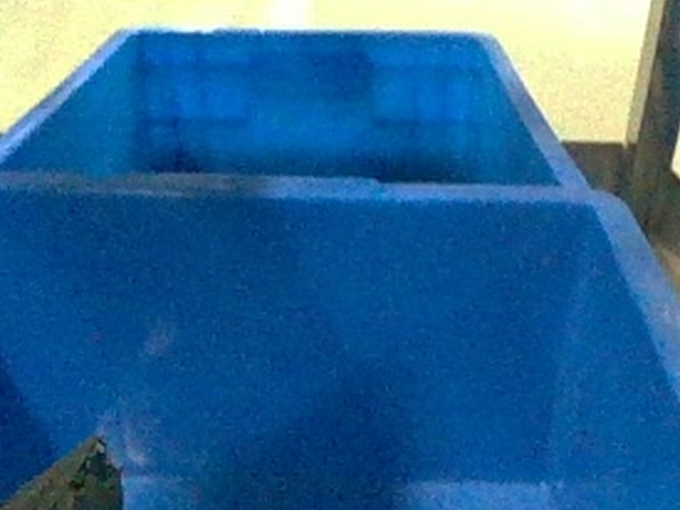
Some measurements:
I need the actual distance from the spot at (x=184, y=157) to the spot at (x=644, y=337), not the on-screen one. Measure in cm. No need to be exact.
approx. 60 cm

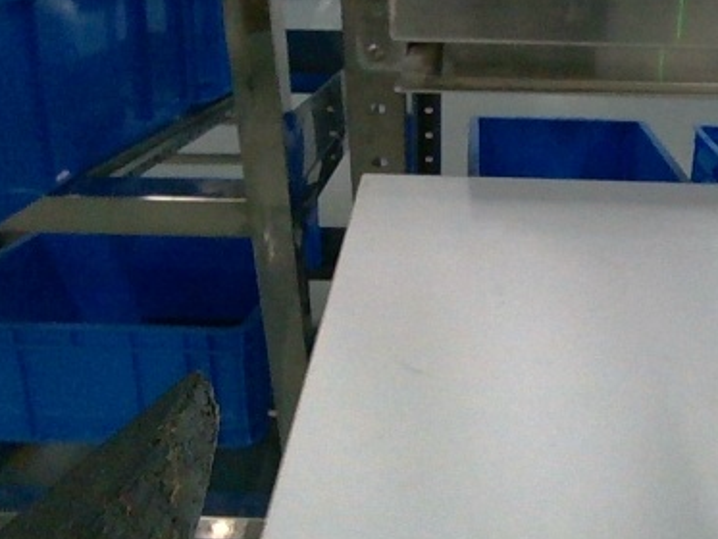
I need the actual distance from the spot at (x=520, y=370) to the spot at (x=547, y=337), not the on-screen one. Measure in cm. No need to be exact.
approx. 3 cm

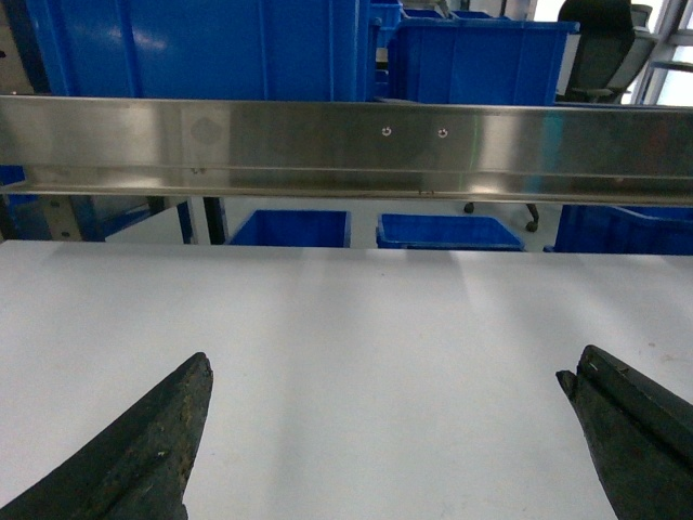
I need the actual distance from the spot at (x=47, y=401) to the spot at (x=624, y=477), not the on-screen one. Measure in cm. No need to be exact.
approx. 39 cm

